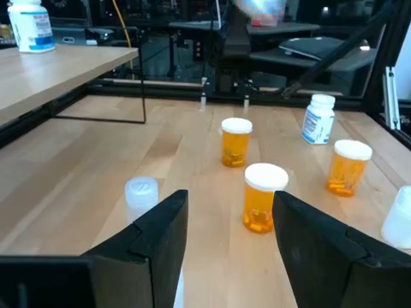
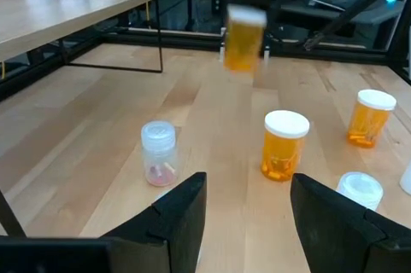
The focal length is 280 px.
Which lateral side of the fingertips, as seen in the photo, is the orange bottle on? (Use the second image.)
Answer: right
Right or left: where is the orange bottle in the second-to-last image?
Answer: right
